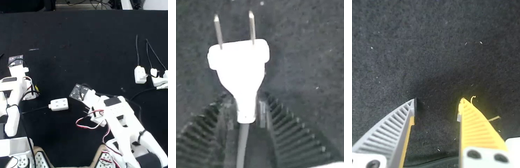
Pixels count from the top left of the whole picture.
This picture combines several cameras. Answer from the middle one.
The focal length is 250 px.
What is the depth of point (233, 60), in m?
0.101
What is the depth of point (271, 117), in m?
0.104
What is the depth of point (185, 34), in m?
0.106
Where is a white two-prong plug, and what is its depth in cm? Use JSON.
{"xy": [239, 65], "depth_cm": 10.2}
